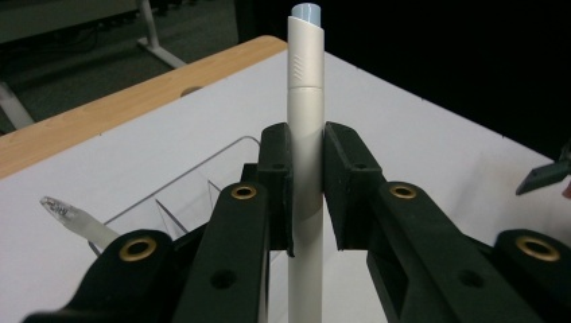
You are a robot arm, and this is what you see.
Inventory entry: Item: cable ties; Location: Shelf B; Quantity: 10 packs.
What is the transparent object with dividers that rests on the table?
It appears to be a clear, divided container.

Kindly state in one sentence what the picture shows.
The picture shows a black two-jaw gripper holding a slim white pen-like object upright over a white table.

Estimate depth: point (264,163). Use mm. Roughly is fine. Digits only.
81

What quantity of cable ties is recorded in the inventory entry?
The recorded quantity is 10 packs.

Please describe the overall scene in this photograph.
A pair of black gripper jaws with brass-coloured inserts holds a slim white object upright above a white tabletop with a wooden edge. Behind it is a clear container with dividers, with another pale, slender object beside it. Part of another dark object is visible at the right edge, and the background is dark.

